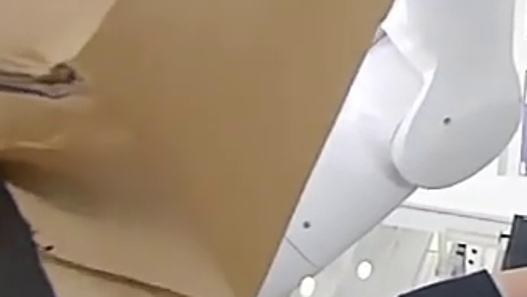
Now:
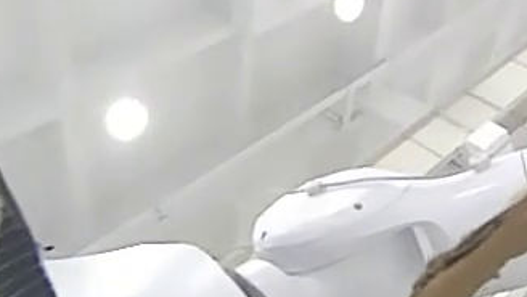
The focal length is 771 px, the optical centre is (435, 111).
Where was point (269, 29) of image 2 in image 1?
hidden
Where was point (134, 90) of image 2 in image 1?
out of view
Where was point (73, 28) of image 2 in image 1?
out of view
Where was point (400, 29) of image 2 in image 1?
hidden
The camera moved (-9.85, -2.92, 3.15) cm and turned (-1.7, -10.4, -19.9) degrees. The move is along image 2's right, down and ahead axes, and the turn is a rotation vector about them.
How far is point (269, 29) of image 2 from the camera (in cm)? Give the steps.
In image 1: hidden, so can't triangulate
Estimated depth ≈ 490.5 cm
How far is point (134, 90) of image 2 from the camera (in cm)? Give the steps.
In image 1: out of view, so can't triangulate
Estimated depth ≈ 449.1 cm
